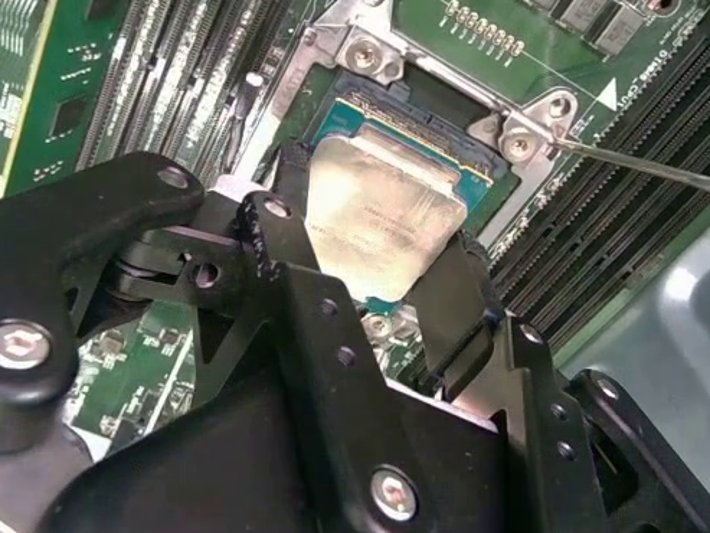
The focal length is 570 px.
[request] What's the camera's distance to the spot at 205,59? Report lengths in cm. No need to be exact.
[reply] The spot at 205,59 sits about 14 centimeters away.
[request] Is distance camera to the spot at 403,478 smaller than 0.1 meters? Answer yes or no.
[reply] Yes
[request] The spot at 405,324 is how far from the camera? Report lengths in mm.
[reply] The depth is 183 millimeters.
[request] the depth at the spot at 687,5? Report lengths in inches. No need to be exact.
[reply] I'd say 5 inches.
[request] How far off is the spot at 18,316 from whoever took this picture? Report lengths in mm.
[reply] The depth is 62 millimeters.
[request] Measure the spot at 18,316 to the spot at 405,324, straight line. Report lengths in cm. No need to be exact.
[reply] I get 13 centimeters.
